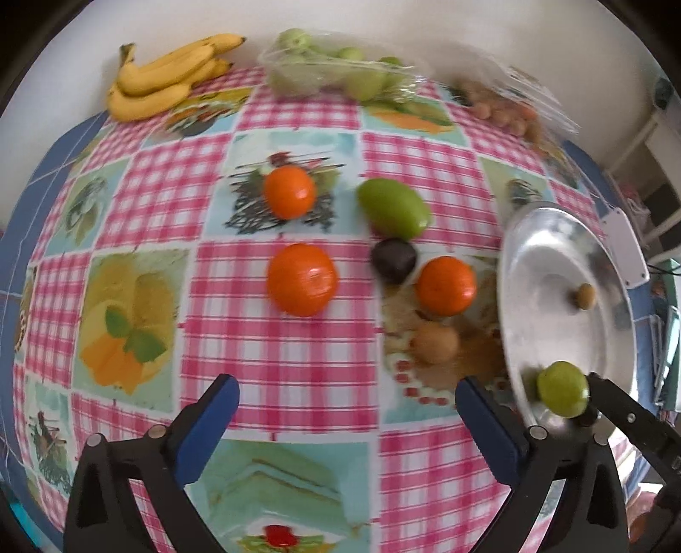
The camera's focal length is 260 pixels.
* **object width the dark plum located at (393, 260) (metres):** 0.030
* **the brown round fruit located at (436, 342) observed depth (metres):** 0.140
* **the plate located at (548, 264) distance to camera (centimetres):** 19.6
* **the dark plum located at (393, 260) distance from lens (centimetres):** 15.5
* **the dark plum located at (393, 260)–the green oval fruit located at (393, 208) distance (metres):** 0.034
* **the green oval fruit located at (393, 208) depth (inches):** 6.2
